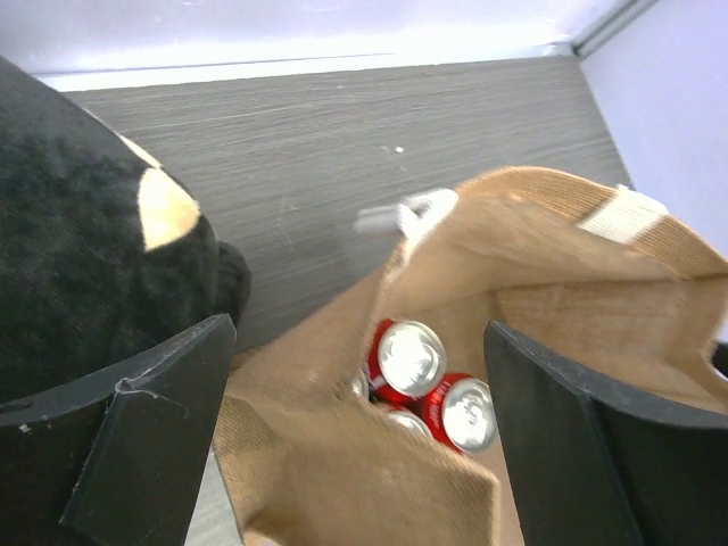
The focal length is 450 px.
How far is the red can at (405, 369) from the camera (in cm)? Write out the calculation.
Actual size ≈ 5.8 cm
Edges: (403, 401), (410, 321)
Size in the image = √((410 − 403)² + (401 − 321)²) = 80 px
Distance = focal length × actual size ÷ size in the image = 450 × 5.8 ÷ 80 = 32.6 cm
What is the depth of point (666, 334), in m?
0.300
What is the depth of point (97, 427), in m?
0.072
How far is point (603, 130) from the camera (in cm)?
67.8
